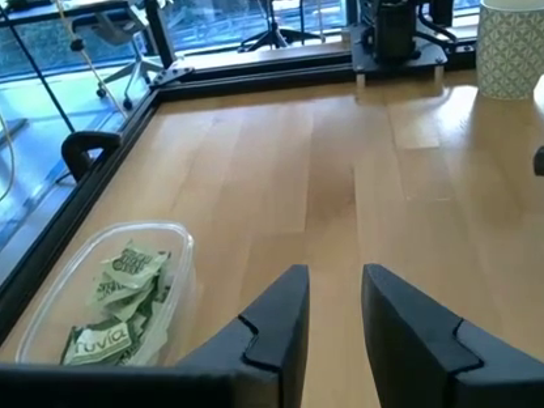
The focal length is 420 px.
From where the picture was taken, point (139, 67) is about 9.6 ft away.
Comparing point (395, 195) and point (140, 276), the smaller distance from the camera belongs to point (140, 276).
Comparing point (207, 15) with point (8, 16), the nearer to the camera is point (8, 16).
